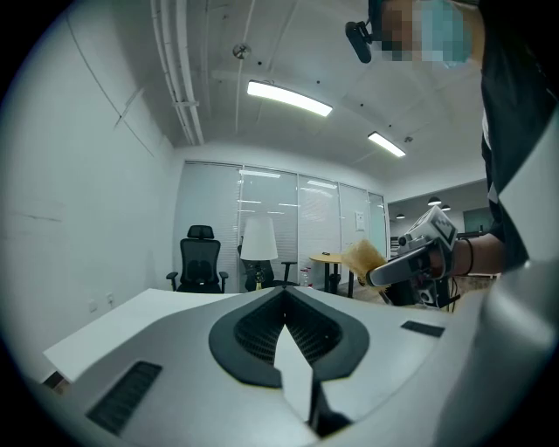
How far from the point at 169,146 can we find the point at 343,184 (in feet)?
12.680

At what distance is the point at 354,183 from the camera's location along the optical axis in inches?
127.18

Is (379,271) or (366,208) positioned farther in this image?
(366,208)

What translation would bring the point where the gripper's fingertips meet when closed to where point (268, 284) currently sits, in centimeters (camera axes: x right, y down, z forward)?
(-18.1, 79.5, 159.5)

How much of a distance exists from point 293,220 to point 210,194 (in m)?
1.604

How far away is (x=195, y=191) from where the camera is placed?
2049 millimetres

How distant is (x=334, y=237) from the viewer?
9.258ft

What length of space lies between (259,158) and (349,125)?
2212 mm

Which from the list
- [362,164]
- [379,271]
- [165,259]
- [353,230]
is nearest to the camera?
[379,271]

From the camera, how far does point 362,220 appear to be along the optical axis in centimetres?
317.9

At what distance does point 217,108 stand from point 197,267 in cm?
296.2

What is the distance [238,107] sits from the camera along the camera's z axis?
207.5cm

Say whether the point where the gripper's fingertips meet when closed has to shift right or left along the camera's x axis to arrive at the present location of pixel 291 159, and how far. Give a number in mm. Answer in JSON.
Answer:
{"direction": "right", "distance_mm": 212}

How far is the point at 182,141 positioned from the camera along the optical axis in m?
2.018

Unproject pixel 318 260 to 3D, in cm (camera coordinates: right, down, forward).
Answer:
(56.8, 58.5, 193.2)

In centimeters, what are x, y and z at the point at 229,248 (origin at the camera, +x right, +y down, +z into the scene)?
(-88.1, 44.2, 213.1)

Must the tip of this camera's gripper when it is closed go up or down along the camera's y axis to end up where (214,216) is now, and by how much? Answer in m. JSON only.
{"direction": "up", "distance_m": 0.148}

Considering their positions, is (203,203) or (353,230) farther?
(353,230)

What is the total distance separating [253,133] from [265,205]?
1.649m

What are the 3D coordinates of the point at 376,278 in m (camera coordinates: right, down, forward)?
(0.127, 0.076, 0.147)

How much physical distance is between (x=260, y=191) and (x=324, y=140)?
7.478 ft

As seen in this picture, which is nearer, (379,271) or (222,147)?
(379,271)

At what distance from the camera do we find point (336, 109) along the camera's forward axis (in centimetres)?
206.6

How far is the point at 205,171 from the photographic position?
2140mm

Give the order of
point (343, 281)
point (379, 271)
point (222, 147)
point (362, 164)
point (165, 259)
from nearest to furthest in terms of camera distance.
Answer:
1. point (379, 271)
2. point (165, 259)
3. point (222, 147)
4. point (343, 281)
5. point (362, 164)

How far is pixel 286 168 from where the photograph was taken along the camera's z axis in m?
2.635

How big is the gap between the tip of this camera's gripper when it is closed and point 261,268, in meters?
0.477
